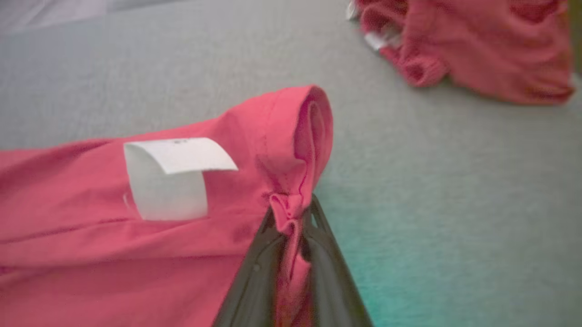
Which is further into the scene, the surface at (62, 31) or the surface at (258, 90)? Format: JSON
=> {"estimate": "surface at (62, 31)"}
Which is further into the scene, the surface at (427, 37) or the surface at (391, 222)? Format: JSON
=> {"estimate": "surface at (427, 37)"}
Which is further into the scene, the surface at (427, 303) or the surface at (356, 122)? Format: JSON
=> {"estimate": "surface at (356, 122)"}
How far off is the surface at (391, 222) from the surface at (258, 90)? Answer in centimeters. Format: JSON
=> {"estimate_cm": 13.0}
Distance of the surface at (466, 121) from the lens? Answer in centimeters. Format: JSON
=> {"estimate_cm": 15.5}
